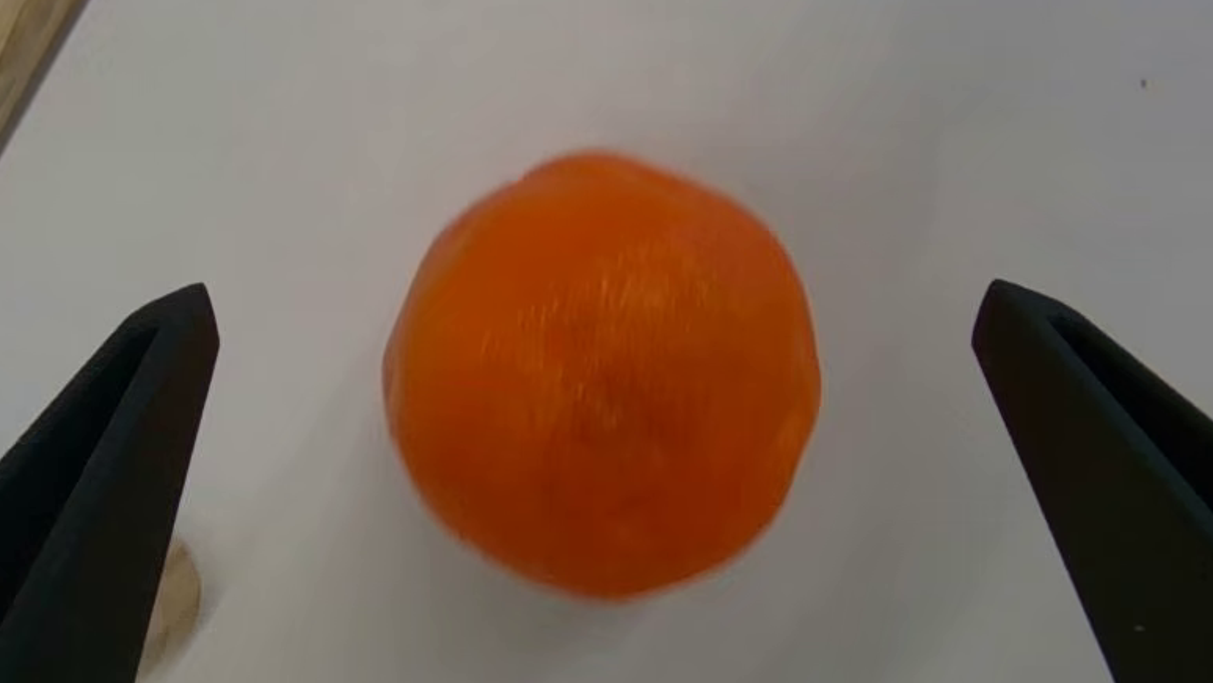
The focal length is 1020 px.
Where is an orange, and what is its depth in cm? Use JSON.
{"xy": [601, 376], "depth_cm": 14.1}
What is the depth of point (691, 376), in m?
0.142
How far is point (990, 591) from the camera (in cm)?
22.0
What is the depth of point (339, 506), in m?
0.220
